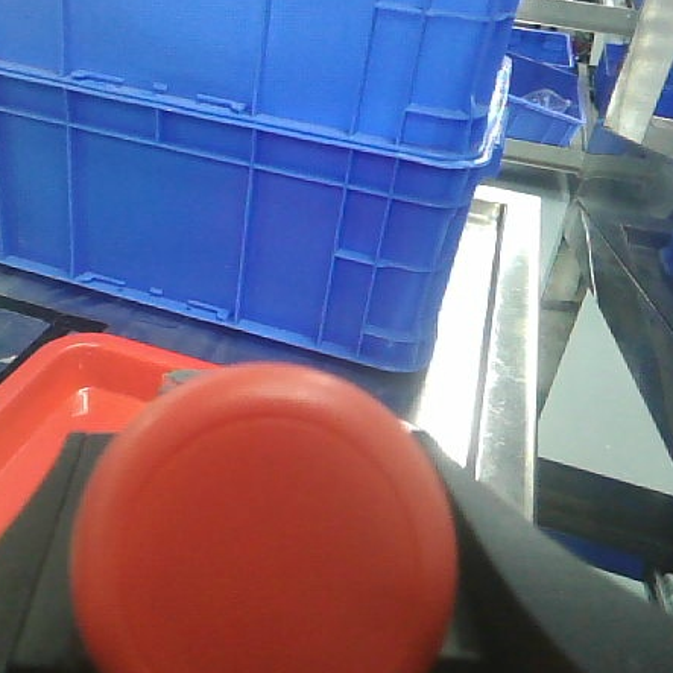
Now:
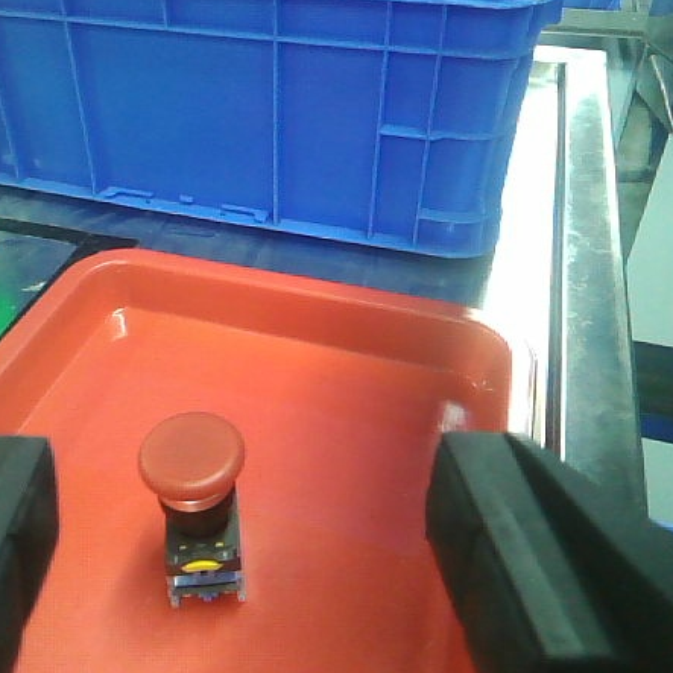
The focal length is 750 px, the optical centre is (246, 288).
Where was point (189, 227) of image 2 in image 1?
[155, 317]
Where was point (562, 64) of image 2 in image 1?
[503, 205]
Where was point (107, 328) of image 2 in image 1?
[71, 405]
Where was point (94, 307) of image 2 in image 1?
[62, 384]
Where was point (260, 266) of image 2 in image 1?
[217, 361]
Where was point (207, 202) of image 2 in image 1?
[175, 296]
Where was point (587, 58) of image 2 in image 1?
[525, 202]
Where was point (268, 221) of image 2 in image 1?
[229, 319]
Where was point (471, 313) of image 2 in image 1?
[400, 424]
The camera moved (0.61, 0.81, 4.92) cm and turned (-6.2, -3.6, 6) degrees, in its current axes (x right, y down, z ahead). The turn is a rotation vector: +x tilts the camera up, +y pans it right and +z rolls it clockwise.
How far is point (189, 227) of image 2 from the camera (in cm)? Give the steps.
In image 1: (155, 317)
Lens distortion: small
With the camera's turn undone = (155, 317) rotated by (6.2, 3.6, -6) degrees = (202, 243)
Disparity in y = 243 - 227 = 16 px
Pixels from centre = 243 - 288 = -45 px
Depth = (focal length × move down - pixels from centre × move ahead) / disparity = (750 × 0.81 - (-45) × 4.92) / 16 = (607.5 - (-221.4)) / 16 = 828.9 / 16 = 51.8 cm
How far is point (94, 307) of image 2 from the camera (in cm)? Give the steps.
In image 1: (62, 384)
Lens distortion: small
With the camera's turn undone = (62, 384) rotated by (6.2, 3.6, -6) degrees = (119, 318)
Disparity in x = 119 - 94 = 25 px
Pixels from centre = 119 - 246 = -127 px
Depth = (focal length × move right - pixels from centre × move ahead) / disparity = (750 × 0.61 - (-127) × 4.92) / 25 = (457.5 - (-624.84)) / 25 = 1082.34 / 25 = 43.3 cm
